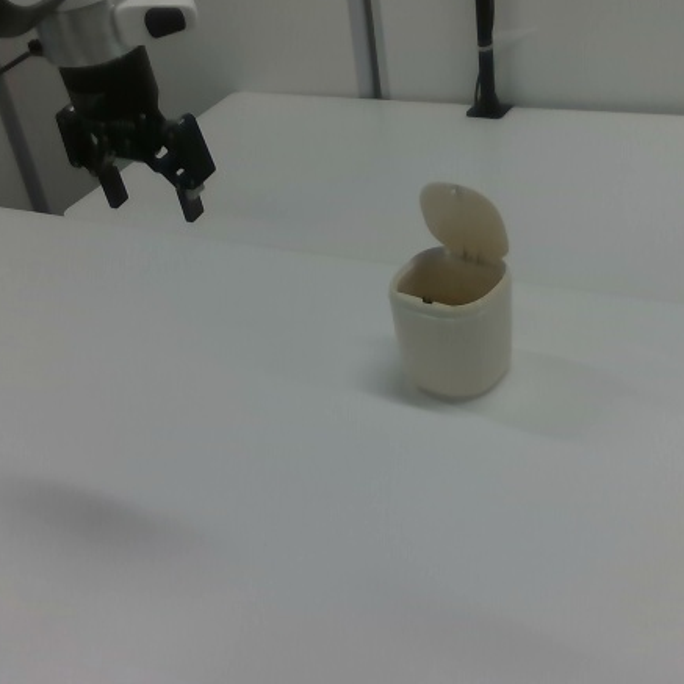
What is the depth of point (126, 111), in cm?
80.5
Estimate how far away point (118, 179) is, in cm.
91.9
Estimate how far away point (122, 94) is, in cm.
79.6
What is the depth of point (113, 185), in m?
0.914
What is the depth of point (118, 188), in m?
0.921
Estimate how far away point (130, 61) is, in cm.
79.3
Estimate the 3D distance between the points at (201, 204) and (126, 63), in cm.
14.7
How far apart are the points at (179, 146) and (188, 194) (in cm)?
5.7
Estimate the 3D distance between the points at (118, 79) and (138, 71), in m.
0.020
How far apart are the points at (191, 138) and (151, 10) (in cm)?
11.3
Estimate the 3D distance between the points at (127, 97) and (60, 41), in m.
0.071
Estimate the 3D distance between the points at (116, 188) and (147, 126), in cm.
11.6
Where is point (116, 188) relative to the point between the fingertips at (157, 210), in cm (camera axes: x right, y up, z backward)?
-4.1, 2.2, -0.9
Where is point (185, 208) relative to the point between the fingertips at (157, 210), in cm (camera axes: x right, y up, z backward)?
3.4, -0.2, 3.8
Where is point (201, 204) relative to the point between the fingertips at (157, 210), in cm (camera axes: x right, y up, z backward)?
4.7, 0.3, 3.1
